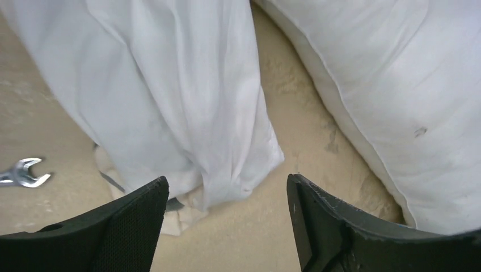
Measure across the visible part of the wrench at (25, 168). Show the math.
Actual size: about 3.2 cm
Opposite edges: (25, 158), (25, 187)
Size in pixels = 187 - 158 = 29 px
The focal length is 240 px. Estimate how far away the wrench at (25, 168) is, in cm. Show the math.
Distance from the camera = focal length * actual size / size in pixels = 240 * 3.2 / 29 = 26.5 cm
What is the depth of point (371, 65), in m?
0.299
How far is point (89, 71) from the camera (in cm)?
23.3
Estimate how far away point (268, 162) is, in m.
0.287
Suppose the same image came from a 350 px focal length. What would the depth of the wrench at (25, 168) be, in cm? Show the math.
Distance from the camera = focal length * actual size / size in pixels = 350 * 3.2 / 29 = 38.6 cm
